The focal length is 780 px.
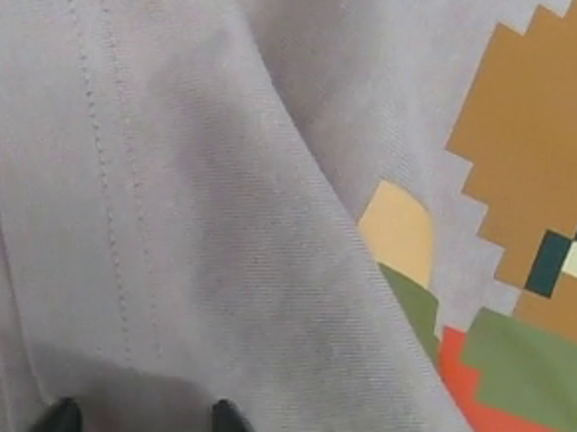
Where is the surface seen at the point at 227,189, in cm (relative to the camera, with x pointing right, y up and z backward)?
(-1.2, 0.5, -14.5)

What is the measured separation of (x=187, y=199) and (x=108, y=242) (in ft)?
0.055

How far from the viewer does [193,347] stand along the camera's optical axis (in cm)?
14.4

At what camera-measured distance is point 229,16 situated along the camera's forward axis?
0.508ft

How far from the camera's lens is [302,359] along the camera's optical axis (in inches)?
5.68

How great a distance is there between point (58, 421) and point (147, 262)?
34 millimetres

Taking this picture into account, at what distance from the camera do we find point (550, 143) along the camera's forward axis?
17.8 cm

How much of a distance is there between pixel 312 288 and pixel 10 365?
6.0 centimetres

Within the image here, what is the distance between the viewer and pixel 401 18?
6.55 inches

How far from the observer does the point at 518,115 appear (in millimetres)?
176

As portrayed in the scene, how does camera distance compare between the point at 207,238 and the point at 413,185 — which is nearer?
the point at 207,238

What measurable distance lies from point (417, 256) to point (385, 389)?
0.100 ft

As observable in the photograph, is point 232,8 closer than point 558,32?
Yes

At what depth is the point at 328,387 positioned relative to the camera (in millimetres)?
145

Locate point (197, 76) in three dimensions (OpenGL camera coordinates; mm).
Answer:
(-18, 26, -150)

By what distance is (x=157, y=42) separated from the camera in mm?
150

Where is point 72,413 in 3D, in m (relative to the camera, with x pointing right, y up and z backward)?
(-0.038, -0.034, -0.130)

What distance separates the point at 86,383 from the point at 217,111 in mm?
56

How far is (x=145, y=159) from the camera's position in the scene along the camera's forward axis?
0.145 meters

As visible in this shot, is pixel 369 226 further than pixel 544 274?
No

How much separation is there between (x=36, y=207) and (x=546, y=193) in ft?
0.356
